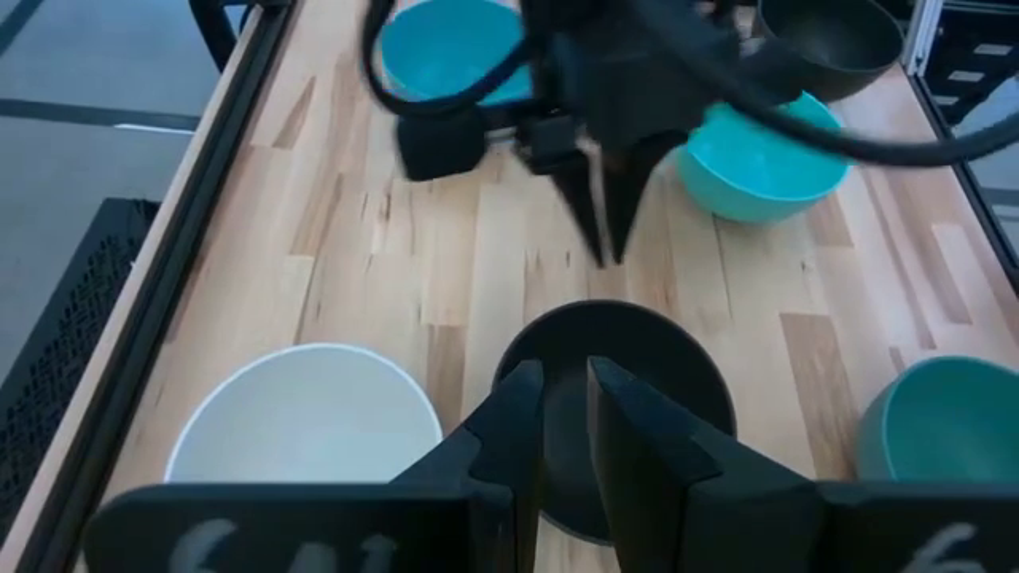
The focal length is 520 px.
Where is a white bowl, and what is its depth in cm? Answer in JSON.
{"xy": [320, 416], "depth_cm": 34.8}
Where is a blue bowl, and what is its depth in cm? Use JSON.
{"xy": [448, 38], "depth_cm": 51.0}
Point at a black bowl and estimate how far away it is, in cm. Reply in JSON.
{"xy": [610, 328], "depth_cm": 35.6}
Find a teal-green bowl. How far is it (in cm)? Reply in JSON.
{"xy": [749, 152], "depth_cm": 49.6}
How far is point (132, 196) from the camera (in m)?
1.480
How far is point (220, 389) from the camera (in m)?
0.301
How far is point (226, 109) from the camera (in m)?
0.486
